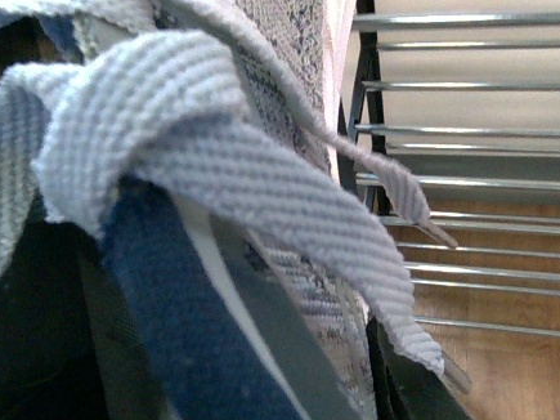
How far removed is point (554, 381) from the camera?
599 mm

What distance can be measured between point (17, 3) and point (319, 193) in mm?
43

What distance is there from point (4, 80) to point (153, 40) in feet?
0.062

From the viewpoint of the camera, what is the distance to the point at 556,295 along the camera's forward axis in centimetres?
64.5

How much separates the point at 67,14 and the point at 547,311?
0.707 metres

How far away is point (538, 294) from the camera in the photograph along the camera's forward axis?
651 millimetres

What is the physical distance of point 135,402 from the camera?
82 millimetres

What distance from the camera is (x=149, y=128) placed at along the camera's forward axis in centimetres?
5.7

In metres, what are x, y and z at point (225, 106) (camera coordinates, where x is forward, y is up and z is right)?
(0.061, 0.012, -0.006)

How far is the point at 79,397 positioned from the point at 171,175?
0.046m

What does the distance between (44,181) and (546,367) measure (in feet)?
2.241

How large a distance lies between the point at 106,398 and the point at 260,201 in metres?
0.046

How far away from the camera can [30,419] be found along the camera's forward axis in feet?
0.250

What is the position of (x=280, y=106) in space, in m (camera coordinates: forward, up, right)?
(0.085, 0.017, 0.000)

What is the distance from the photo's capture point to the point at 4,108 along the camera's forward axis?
6.2 cm

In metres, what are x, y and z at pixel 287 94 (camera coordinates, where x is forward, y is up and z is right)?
(0.083, 0.019, 0.001)

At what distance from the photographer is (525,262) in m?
0.679

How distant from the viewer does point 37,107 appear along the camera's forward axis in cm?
6.3
